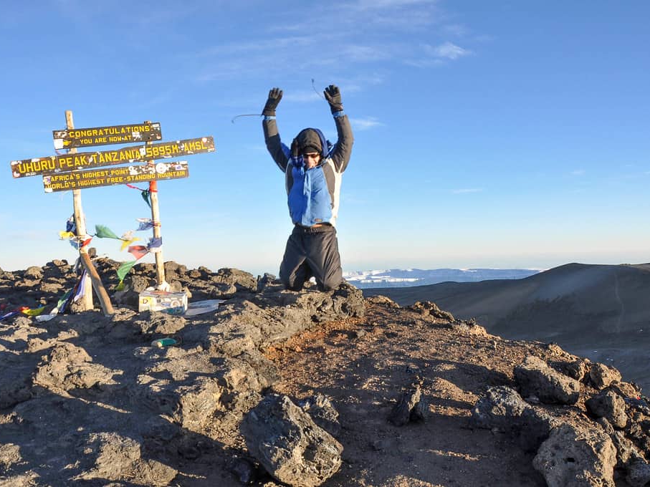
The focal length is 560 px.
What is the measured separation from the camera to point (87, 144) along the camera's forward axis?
25.1ft

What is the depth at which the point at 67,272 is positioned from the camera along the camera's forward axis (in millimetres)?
12373

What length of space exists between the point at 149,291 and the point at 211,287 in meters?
1.78

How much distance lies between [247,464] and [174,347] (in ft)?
5.45

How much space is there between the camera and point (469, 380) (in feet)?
15.9

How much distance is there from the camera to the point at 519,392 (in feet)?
15.7

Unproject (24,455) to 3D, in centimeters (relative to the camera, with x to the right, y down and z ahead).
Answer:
(-197, 139, 372)

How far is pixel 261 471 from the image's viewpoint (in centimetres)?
362

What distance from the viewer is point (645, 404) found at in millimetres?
4893

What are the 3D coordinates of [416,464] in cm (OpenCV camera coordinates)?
(60, 144, 368)

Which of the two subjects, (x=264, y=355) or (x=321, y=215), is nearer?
(x=264, y=355)

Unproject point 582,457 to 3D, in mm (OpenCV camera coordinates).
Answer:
(1618, 1342, 3512)

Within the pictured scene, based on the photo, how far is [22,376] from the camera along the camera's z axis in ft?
15.6

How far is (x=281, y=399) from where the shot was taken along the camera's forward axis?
12.2ft

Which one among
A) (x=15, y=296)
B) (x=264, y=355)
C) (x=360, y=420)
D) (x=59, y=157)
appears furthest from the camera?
(x=15, y=296)

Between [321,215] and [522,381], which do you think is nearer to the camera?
[522,381]

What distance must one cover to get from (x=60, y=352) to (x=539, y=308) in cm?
1297

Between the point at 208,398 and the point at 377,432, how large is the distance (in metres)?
1.27

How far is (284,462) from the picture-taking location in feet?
11.2

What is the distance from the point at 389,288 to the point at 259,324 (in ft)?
56.4

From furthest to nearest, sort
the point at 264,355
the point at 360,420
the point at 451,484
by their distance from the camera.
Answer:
1. the point at 264,355
2. the point at 360,420
3. the point at 451,484

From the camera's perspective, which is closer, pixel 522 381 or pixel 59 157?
pixel 522 381

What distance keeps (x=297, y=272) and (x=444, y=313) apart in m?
2.19
